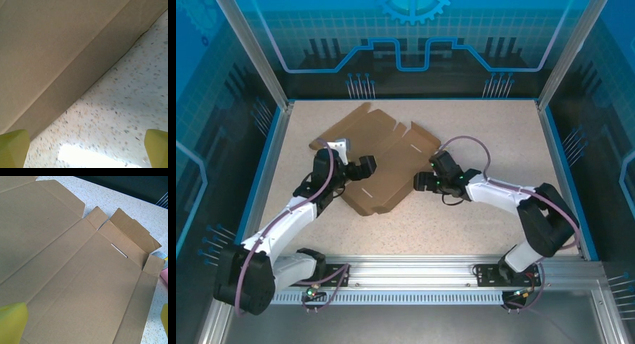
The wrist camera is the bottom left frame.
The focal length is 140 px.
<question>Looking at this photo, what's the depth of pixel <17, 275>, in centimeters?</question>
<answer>In this image, the depth of pixel <17, 275> is roughly 23.8 centimeters.</answer>
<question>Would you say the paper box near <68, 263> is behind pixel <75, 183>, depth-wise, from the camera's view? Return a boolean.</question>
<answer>false</answer>
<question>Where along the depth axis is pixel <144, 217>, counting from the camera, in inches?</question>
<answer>In this image, the depth of pixel <144, 217> is roughly 19.8 inches.</answer>
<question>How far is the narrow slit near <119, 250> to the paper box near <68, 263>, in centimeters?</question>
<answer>The real-world distance between the narrow slit near <119, 250> and the paper box near <68, 263> is approximately 15.4 centimeters.</answer>
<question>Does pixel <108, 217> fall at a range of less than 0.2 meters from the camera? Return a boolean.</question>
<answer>false</answer>
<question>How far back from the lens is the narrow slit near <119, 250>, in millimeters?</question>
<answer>From where the picture was taken, the narrow slit near <119, 250> is about 364 millimeters away.</answer>
